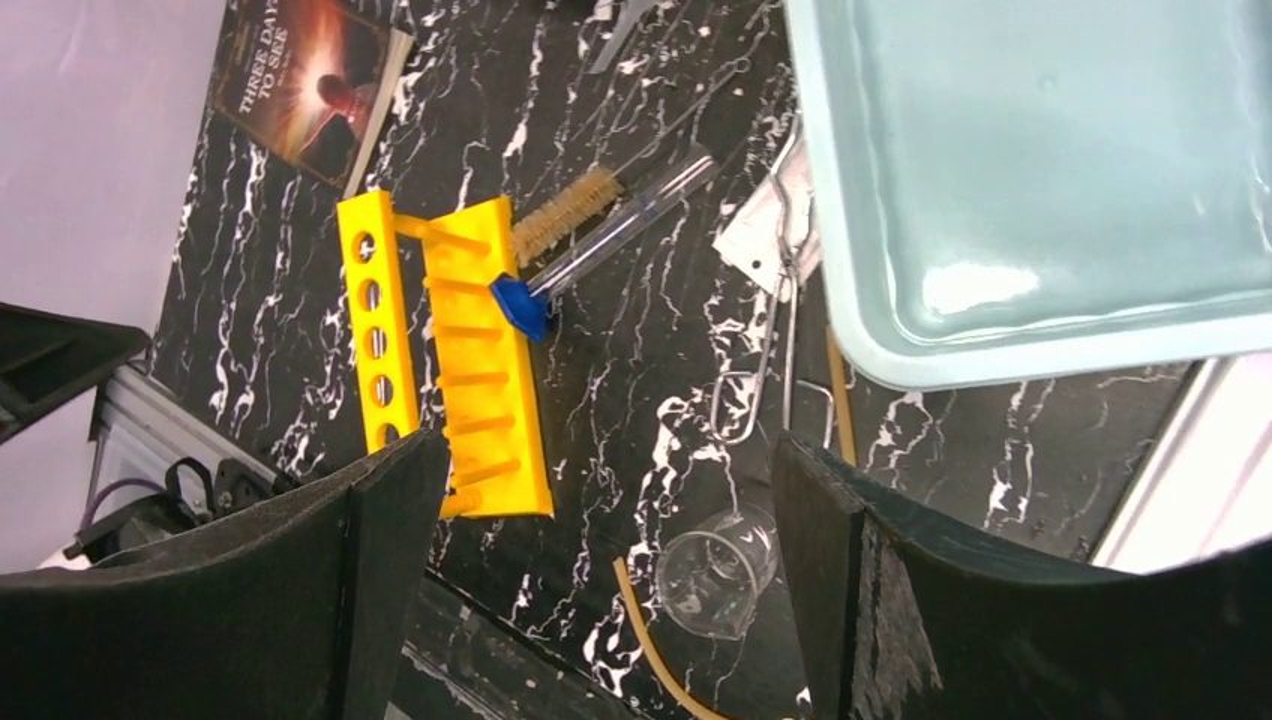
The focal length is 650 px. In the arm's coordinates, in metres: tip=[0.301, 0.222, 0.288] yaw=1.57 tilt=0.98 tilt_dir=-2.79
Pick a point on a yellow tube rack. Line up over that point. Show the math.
Yellow tube rack: pixel (483, 353)
Spot straight below the gripper: (821, 404)
Offset right in the image ≈ -0.241 m
Offset up in the image ≈ 0.036 m
Image right, in the arm's axes = (cos(yaw), sin(yaw)) = (cos(1.57), sin(1.57)) = (0.001, 1.000)
Image up, in the arm's axes = (-sin(yaw), cos(yaw)) = (-1.000, 0.001)
Move = offset right × image right + offset up × image up = -0.241 × (0.001, 1.000) + 0.036 × (-1.000, 0.001) = (-0.036, -0.241) m
Goal = tip + move = (0.301, 0.222) + (-0.036, -0.241) = (0.265, -0.019) m
Length of the move = √((-0.036)² + (-0.241)²) = 0.244 m
Lined up before moving (within 0.02 m)? 0.244 ≥ 0.02, so no
